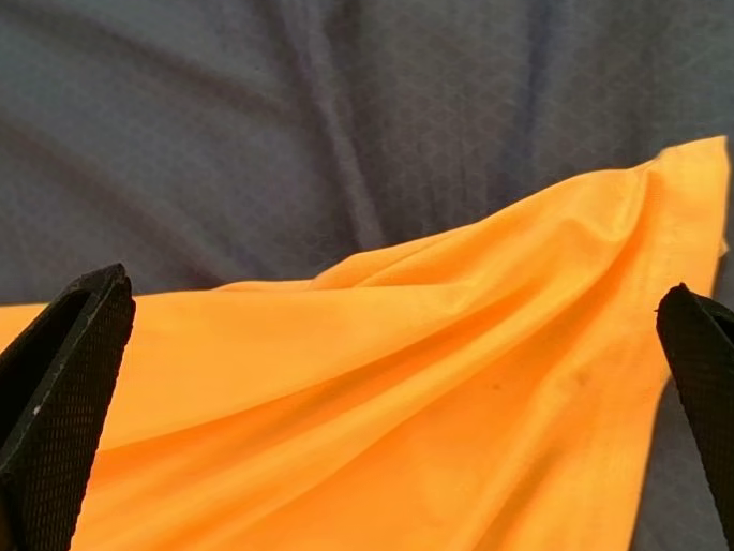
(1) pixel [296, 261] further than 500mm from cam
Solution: Nope
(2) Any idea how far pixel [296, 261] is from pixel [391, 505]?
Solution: 109mm
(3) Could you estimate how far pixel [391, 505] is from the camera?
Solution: 275mm
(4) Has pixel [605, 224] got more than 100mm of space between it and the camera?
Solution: Yep
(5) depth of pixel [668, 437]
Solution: 251mm
